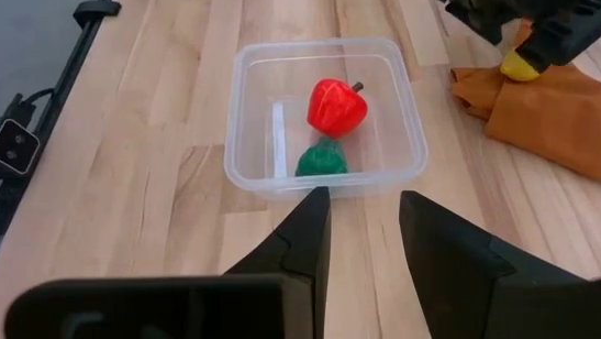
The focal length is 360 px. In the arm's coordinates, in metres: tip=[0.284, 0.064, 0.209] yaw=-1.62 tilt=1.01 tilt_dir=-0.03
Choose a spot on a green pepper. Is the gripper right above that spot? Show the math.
Green pepper: pixel (321, 162)
Where the gripper would land: (347, 332)
Error right in the picture ≈ -0.021 m
Error up in the picture ≈ 0.127 m
Picture right, in the arm's axes = (cos(yaw), sin(yaw)) = (cos(-1.62), sin(-1.62)) = (-0.049, -0.999)
Picture up, in the arm's axes = (-sin(yaw), cos(yaw)) = (0.999, -0.049)
Move = error right · picture right + error up · picture up = -0.021 · (-0.049, -0.999) + 0.127 · (0.999, -0.049) = (0.128, 0.015) m
Goal = tip + move = (0.284, 0.064) + (0.128, 0.015) = (0.412, 0.079) m
Distance to move = √(0.128² + 0.015²) = 0.129 m
Lined up (within 0.02 m)? 0.129 ≥ 0.02, so no
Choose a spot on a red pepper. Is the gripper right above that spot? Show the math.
Red pepper: pixel (337, 107)
Where the gripper would land: (347, 332)
Error right in the picture ≈ -0.005 m
Error up in the picture ≈ 0.191 m
Picture right, in the arm's axes = (cos(yaw), sin(yaw)) = (cos(-1.62), sin(-1.62)) = (-0.049, -0.999)
Picture up, in the arm's axes = (-sin(yaw), cos(yaw)) = (0.999, -0.049)
Move = error right · picture right + error up · picture up = -0.005 · (-0.049, -0.999) + 0.191 · (0.999, -0.049) = (0.191, -0.004) m
Goal = tip + move = (0.284, 0.064) + (0.191, -0.004) = (0.475, 0.060) m
Distance to move = √(0.191² + (-0.004)²) = 0.191 m
Lined up (within 0.02 m)? 0.191 ≥ 0.02, so no
